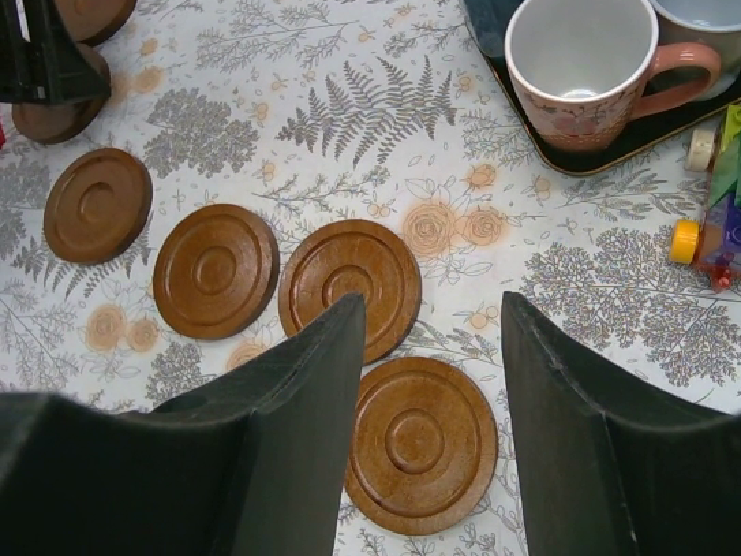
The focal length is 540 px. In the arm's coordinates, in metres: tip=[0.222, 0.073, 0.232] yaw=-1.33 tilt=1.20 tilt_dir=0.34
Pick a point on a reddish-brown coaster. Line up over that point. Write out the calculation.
Reddish-brown coaster: at (352, 254)
Going straight down, the gripper lands at: (524, 363)
Offset right in the image ≈ -0.122 m
Offset up in the image ≈ 0.080 m
Image right, in the arm's axes = (cos(yaw), sin(yaw)) = (cos(-1.33), sin(-1.33)) = (0.238, -0.971)
Image up, in the arm's axes = (-sin(yaw), cos(yaw)) = (0.971, 0.238)
Move = offset right * image right + offset up * image up = -0.122 * (0.238, -0.971) + 0.080 * (0.971, 0.238) = (0.049, 0.138) m
Target = tip + move = (0.222, 0.073) + (0.049, 0.138) = (0.271, 0.211) m
Distance to move = sqrt(0.049^2 + 0.138^2) = 0.146 m
Already lined up (within 0.02 m)? 0.146 >= 0.02, so no
